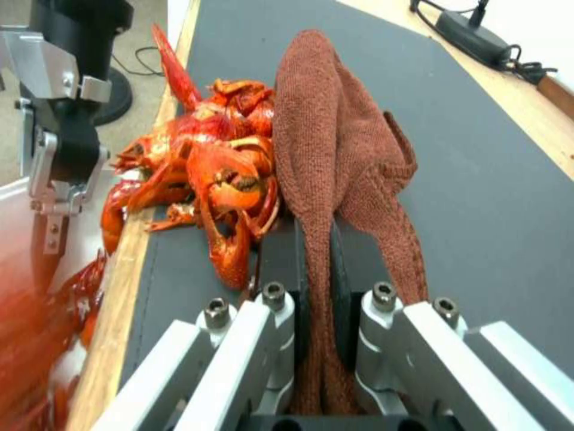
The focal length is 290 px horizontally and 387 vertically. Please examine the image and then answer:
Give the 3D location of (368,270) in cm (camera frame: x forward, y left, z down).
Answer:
(9.6, -2.7, 1.3)

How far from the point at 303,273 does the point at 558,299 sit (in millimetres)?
190

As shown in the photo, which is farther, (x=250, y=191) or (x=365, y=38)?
(x=365, y=38)

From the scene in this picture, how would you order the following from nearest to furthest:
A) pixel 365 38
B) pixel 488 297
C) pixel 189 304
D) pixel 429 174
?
pixel 189 304, pixel 488 297, pixel 429 174, pixel 365 38

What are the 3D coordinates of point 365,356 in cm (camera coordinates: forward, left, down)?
(8.8, -2.4, 3.2)

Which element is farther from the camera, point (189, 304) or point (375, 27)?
point (375, 27)

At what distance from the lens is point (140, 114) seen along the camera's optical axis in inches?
55.79

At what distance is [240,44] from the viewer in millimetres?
267

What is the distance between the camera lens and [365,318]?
85mm

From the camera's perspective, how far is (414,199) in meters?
0.20

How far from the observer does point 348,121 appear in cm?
15.9

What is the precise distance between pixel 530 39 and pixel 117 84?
63.03 inches

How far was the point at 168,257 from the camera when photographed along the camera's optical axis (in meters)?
0.13

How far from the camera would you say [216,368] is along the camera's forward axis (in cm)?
6.7

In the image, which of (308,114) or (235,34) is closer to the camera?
(308,114)

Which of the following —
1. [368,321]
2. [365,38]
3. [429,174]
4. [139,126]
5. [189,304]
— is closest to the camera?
[368,321]

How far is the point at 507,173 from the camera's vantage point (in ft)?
0.91

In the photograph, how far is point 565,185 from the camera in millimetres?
295

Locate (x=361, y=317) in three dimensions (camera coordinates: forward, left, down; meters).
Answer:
(0.087, -0.022, 0.023)

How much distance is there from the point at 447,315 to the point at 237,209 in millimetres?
82

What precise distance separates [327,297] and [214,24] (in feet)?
0.80

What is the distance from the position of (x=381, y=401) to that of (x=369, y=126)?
0.11 m

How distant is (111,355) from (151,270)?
2.9 centimetres
